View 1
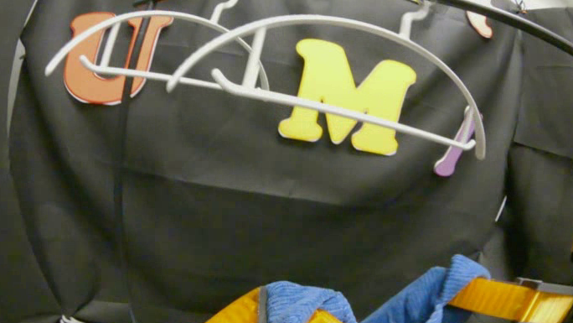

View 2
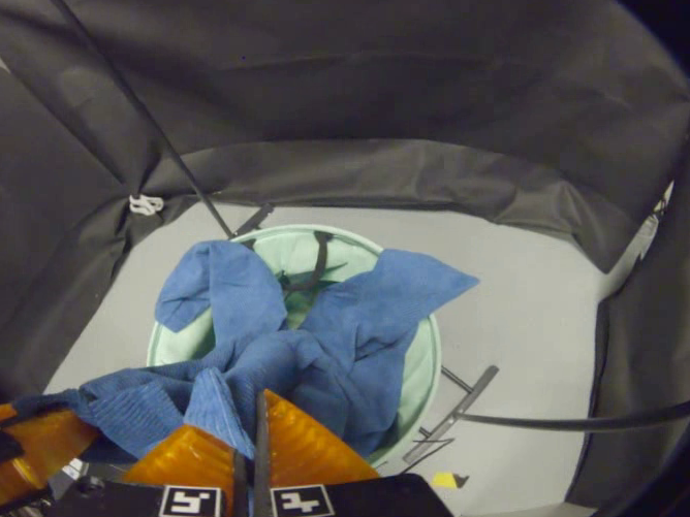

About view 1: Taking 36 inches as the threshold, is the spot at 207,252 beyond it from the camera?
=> No.
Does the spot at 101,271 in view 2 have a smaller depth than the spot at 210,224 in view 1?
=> No.
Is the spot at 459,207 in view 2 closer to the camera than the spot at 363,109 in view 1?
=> No.
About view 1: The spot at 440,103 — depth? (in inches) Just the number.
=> 26.5
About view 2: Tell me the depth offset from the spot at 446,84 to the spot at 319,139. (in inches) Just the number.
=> 6.9
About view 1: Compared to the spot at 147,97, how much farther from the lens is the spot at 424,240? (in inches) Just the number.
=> 7.5
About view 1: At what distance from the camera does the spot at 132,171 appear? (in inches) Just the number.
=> 23.9
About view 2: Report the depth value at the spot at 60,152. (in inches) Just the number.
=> 25.3
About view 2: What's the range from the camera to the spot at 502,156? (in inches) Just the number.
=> 32.9
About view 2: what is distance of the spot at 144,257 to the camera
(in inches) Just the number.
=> 35.1
